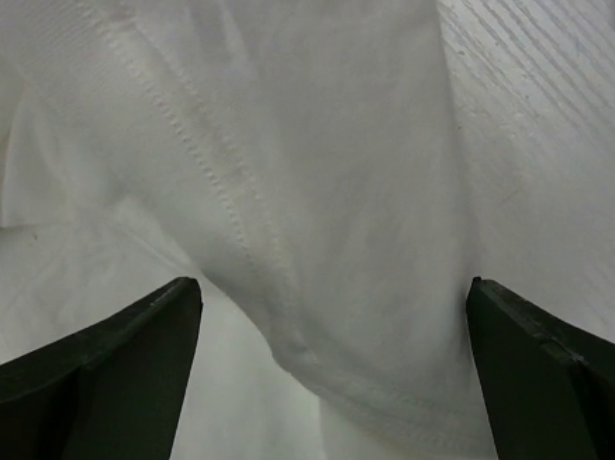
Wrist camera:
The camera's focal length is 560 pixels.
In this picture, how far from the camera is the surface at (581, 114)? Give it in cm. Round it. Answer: 17cm from the camera.
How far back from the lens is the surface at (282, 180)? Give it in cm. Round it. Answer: Roughly 15cm from the viewpoint.
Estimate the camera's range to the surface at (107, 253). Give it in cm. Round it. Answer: Estimated at 22cm.
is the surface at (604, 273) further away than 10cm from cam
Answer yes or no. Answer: Yes.
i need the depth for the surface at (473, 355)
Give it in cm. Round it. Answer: Its depth is about 14cm.
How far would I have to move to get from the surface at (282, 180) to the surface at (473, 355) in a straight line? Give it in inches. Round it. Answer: It's about 3in.
